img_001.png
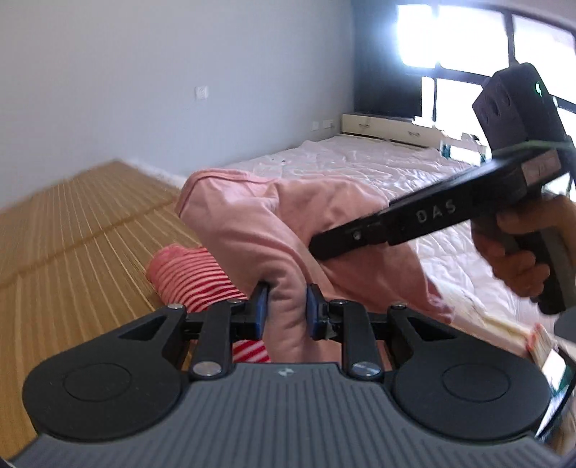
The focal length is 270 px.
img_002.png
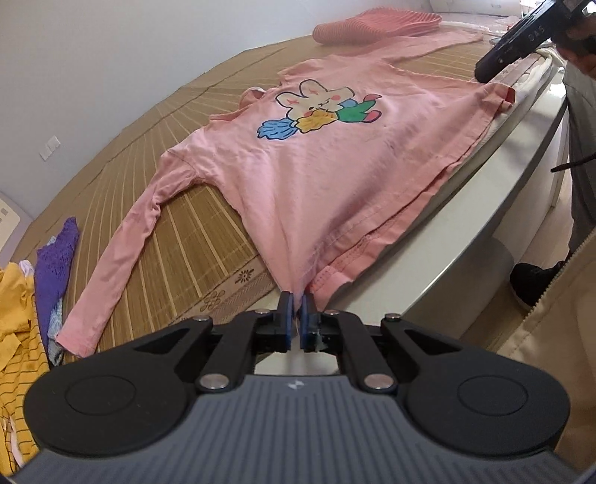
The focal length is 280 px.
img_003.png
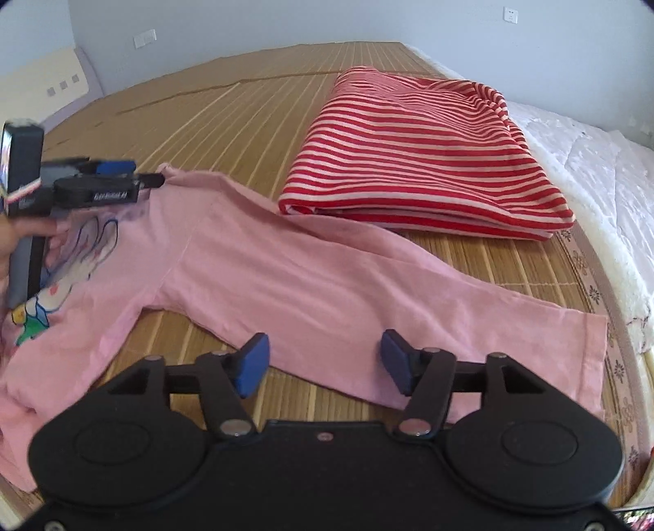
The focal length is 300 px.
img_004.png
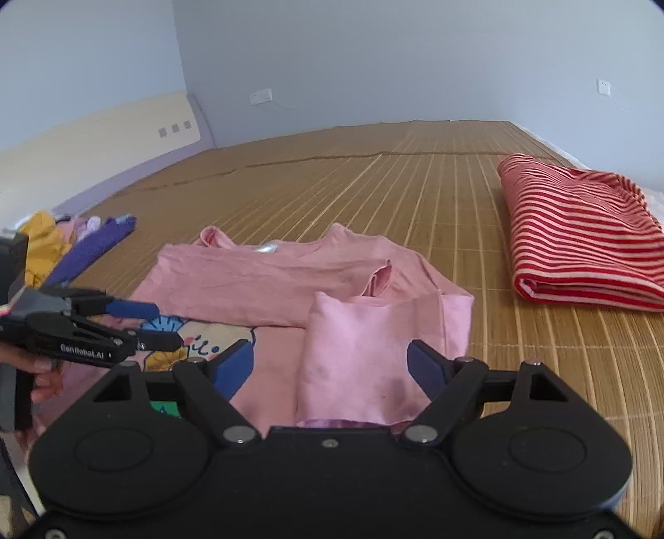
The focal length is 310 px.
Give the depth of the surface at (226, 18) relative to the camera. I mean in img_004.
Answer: 141.4cm
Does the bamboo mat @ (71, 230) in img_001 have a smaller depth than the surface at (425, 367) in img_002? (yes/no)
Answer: no
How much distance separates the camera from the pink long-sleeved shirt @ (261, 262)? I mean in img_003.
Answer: 20.3cm
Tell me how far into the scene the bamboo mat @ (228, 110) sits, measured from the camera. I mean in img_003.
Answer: 45.8cm
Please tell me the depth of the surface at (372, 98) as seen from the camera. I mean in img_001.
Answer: 284.3cm
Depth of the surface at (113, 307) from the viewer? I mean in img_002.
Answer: 25.4cm
